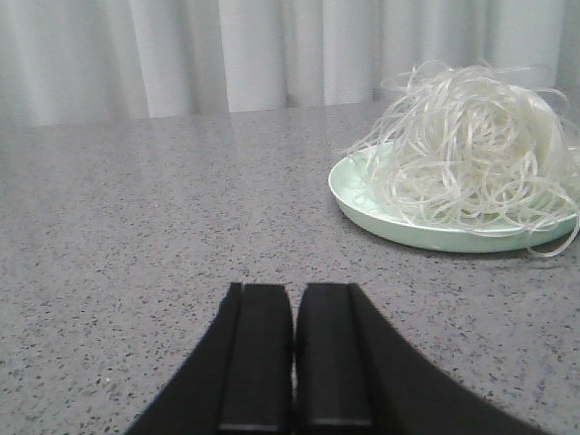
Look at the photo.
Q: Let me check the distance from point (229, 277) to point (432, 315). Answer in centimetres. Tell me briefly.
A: Looks like 12.0 centimeters.
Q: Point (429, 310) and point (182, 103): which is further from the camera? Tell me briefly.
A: Probably point (182, 103).
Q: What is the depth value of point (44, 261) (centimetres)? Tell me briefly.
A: Depth: 33.7 centimeters.
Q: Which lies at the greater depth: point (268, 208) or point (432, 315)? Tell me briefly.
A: Point (268, 208) is farther.
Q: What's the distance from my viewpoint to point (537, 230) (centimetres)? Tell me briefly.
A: I'd estimate 29.4 centimeters.
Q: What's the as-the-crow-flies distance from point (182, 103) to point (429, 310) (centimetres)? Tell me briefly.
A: About 55.5 centimeters.
